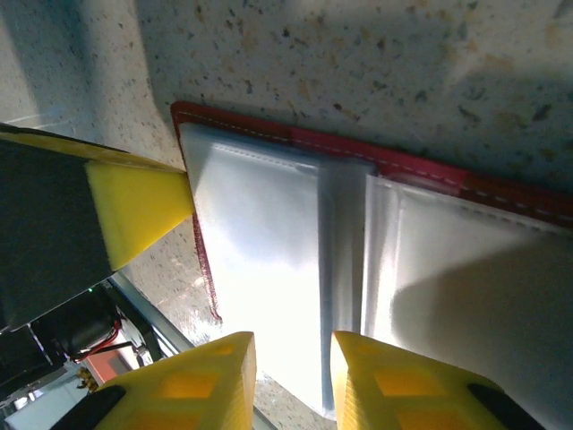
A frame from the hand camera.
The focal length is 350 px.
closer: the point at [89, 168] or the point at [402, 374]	The point at [402, 374].
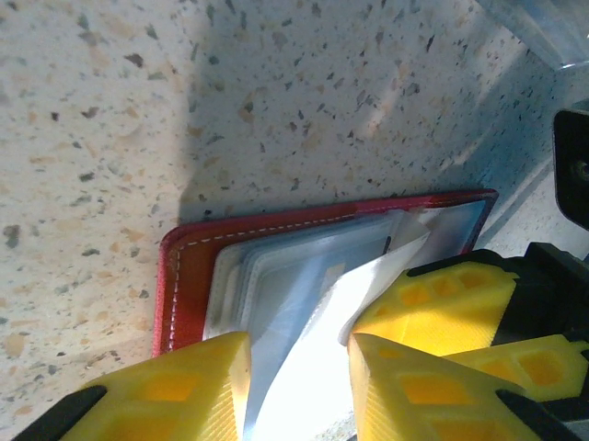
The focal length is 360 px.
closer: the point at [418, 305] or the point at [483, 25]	The point at [483, 25].
